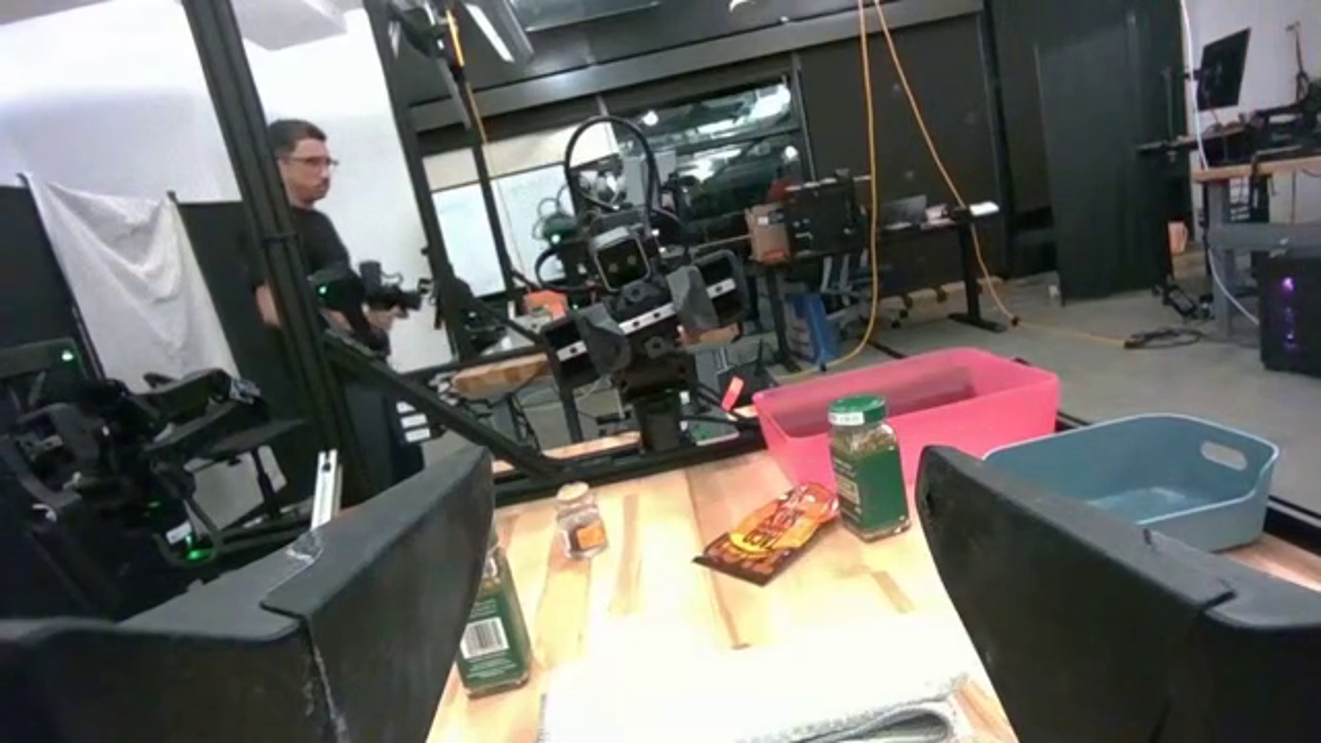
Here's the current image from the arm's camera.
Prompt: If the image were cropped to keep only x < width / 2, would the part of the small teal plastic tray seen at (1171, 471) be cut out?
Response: Yes

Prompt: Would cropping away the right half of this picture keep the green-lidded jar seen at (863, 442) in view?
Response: No

